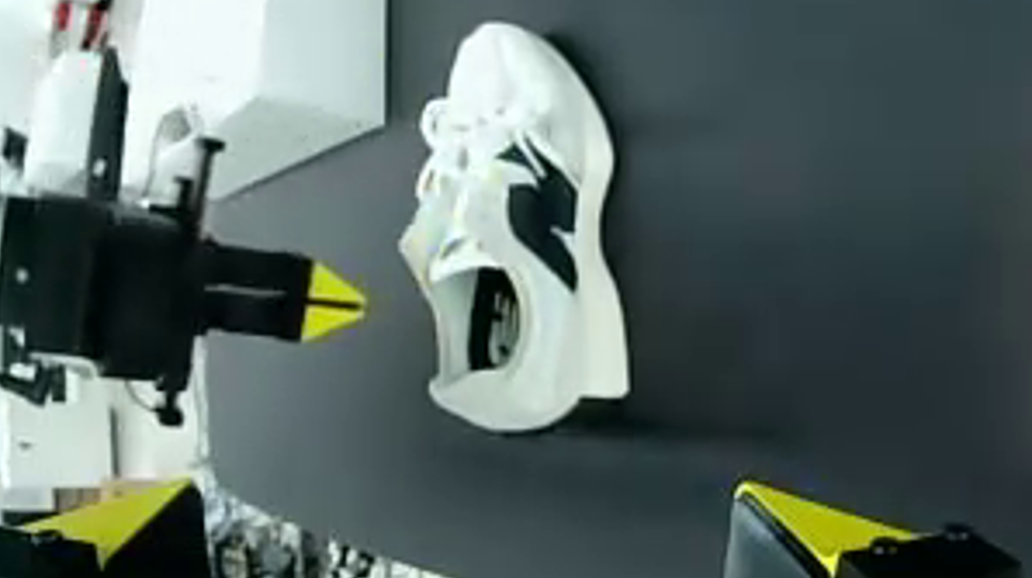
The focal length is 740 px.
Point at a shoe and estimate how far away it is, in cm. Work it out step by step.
Location: (521, 233)
Opposite edges: (402, 236), (599, 221)
Size in the image = √((599 - 402)² + (236 - 221)²) = 198 px
Real size ≈ 12.9 cm
Depth = focal length · real size / size in the image = 740 · 12.9 / 198 = 48.2 cm
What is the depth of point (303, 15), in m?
0.63
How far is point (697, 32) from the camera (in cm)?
45.1
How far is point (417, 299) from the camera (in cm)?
62.6
